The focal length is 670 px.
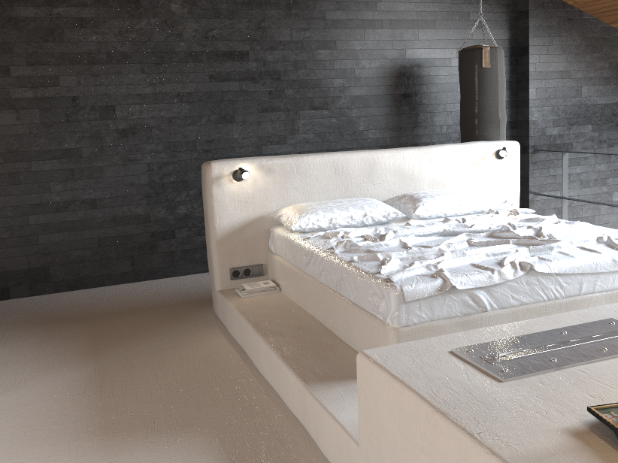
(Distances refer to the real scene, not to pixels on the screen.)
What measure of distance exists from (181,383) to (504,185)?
3.15 m

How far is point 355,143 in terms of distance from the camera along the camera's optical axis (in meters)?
6.56

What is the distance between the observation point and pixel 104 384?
3.70 meters

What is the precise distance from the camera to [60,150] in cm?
559

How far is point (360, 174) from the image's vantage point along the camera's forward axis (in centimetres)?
500

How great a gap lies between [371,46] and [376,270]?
3755 millimetres

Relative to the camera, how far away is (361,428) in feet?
7.93

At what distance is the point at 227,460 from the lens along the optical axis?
2.82 m

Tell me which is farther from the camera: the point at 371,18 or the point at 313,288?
the point at 371,18

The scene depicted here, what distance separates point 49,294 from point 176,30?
2.51 metres

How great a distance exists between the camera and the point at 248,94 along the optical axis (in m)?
6.09

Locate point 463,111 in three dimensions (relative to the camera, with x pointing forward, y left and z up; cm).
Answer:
(624, -146, 113)

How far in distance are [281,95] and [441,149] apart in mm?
1754

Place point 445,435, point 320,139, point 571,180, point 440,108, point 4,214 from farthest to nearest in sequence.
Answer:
point 571,180 > point 440,108 > point 320,139 > point 4,214 > point 445,435

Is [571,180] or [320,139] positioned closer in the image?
[320,139]

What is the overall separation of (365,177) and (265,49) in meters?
1.85

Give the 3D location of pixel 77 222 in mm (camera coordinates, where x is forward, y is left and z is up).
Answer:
(5721, 1970, 81)

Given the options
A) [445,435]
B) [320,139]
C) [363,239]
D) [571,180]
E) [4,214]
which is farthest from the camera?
[571,180]

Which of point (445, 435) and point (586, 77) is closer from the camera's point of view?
point (445, 435)

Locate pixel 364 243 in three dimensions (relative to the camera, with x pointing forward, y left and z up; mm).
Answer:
(3836, -319, -67)

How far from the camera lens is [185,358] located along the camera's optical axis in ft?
13.2

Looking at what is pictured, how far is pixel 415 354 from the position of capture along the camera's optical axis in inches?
90.7

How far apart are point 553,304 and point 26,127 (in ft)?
14.1
